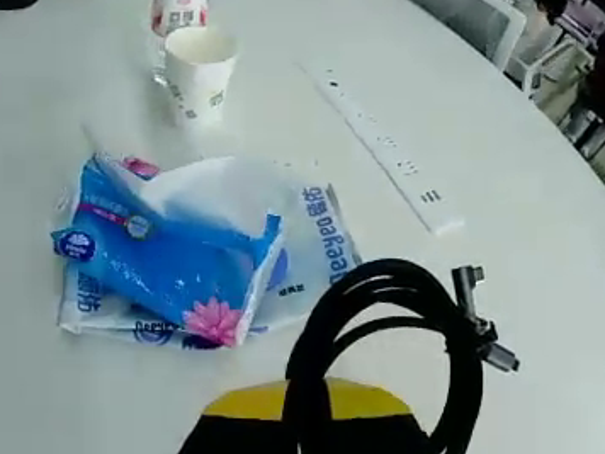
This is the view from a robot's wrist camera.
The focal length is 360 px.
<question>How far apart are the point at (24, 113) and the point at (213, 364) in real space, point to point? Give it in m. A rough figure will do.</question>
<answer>0.34</answer>
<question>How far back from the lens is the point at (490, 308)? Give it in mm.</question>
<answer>318</answer>
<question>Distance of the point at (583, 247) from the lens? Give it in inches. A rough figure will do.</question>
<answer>18</answer>
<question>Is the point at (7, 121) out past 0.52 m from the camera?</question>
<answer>No</answer>
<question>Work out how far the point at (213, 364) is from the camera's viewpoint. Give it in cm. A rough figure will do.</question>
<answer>23</answer>
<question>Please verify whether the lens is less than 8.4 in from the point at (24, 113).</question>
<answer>No</answer>
